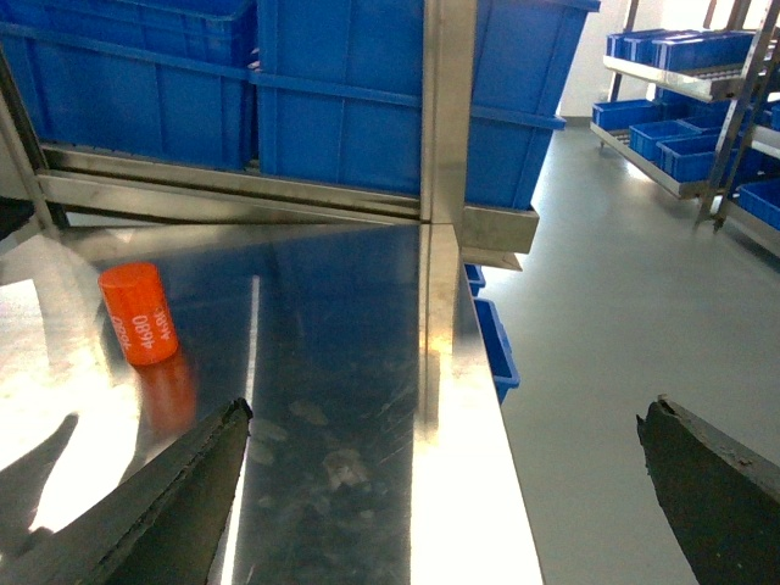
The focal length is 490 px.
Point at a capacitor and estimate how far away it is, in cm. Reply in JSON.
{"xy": [138, 313], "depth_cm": 41.8}
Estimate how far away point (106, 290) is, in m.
0.407
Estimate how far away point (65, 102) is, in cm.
78.8
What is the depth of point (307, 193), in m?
0.768
